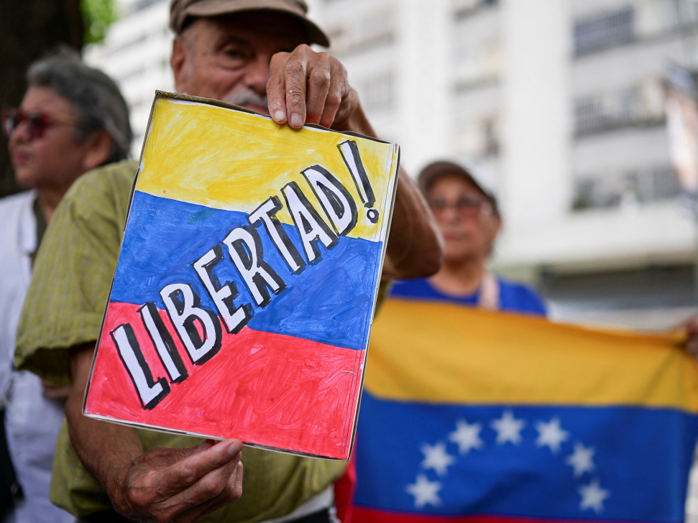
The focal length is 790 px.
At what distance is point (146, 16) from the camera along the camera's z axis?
50951 mm

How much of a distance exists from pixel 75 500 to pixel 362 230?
28.4 inches

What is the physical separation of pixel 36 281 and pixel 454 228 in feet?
7.56

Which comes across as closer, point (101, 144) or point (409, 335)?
point (101, 144)

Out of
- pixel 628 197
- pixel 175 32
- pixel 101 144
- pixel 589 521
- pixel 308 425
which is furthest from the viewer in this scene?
pixel 628 197

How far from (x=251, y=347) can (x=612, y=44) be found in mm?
22308

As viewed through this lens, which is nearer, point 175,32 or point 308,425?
point 308,425

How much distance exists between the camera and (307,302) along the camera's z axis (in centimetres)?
114

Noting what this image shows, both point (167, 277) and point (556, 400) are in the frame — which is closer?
point (167, 277)

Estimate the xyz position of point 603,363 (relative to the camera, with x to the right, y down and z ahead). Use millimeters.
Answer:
(1080, 431, 3342)

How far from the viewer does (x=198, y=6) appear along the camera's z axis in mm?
1597

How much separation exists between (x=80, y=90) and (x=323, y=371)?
4.99ft

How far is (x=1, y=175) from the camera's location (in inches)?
139

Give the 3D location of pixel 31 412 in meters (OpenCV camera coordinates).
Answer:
(-0.78, 0.37, 1.96)

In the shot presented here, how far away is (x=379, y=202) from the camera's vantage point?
1186mm

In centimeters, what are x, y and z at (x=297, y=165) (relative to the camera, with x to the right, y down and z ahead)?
(-8, -14, 117)

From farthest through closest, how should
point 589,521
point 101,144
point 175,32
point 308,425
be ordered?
point 589,521, point 101,144, point 175,32, point 308,425

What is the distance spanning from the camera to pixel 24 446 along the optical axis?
1.94 meters

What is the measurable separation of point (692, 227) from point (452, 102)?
835 cm

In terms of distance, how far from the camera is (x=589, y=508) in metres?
3.01

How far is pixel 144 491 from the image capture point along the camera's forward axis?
1.06m

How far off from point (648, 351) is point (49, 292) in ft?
8.85

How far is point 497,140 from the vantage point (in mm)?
23530
